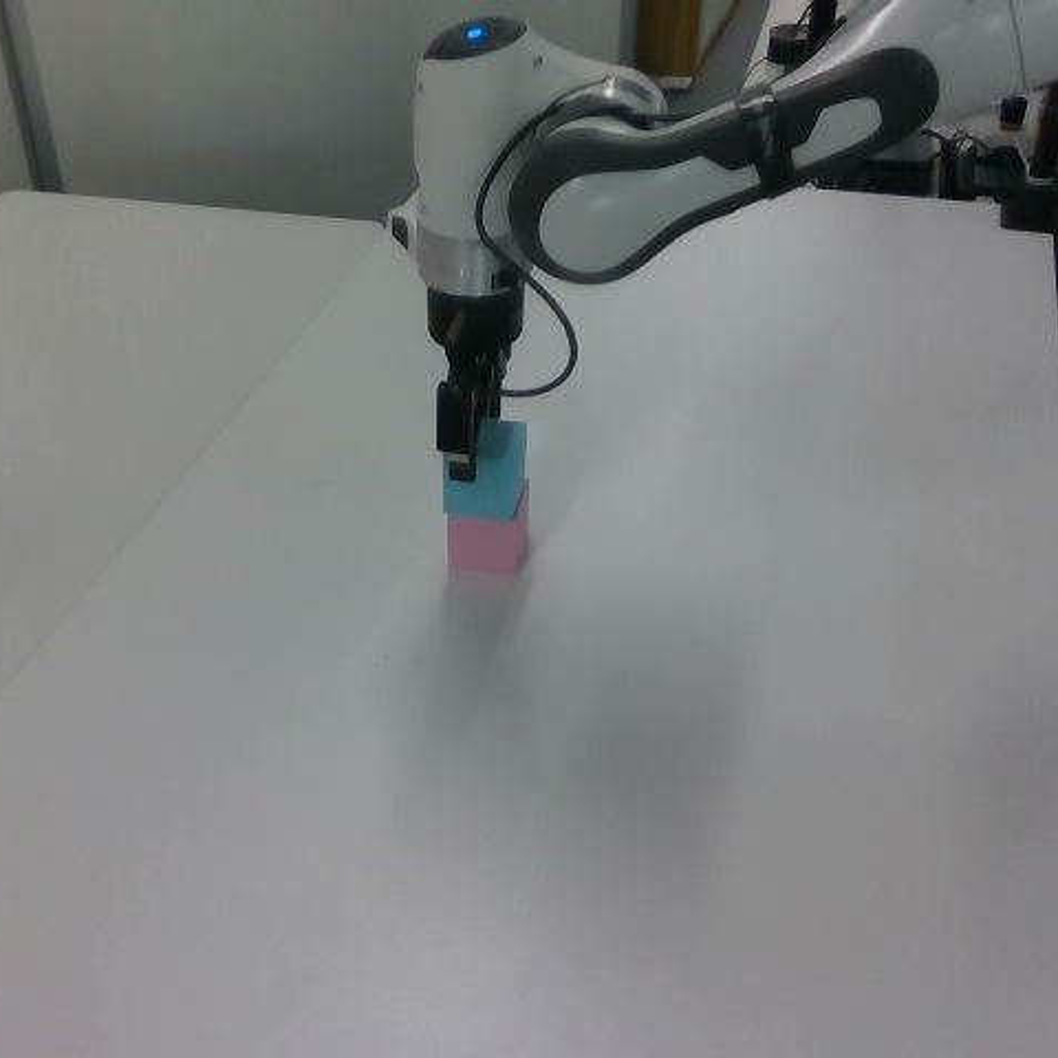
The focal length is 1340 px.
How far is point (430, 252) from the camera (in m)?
0.98
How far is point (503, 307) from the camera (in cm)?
100.5
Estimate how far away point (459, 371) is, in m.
1.04
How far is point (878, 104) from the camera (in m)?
0.79
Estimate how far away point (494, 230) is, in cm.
95.4
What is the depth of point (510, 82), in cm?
89.0
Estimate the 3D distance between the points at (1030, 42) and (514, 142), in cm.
31.5
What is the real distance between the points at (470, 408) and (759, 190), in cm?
27.9
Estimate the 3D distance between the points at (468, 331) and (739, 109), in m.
0.27
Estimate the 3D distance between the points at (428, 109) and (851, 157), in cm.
27.5
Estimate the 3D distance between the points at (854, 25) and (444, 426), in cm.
39.4
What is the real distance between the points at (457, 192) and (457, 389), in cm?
15.1
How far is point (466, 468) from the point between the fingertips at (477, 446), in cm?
6.0
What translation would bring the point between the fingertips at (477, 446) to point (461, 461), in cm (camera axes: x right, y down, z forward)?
-1.7, 1.6, -5.7
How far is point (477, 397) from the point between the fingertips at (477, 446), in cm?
7.4
